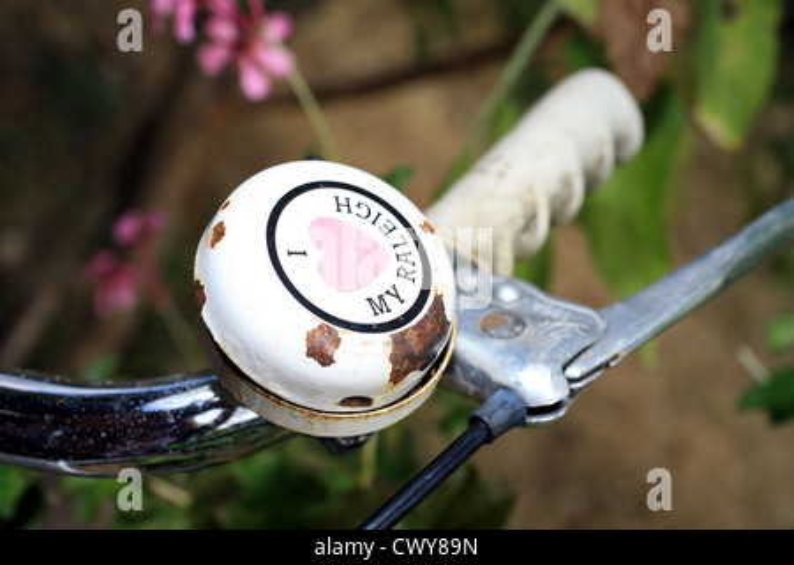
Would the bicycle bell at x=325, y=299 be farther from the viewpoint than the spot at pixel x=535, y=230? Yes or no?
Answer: No
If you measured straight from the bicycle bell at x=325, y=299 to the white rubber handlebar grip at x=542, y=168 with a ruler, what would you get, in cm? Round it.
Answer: 13 centimetres
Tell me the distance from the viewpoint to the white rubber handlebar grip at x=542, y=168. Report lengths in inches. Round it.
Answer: 16 inches
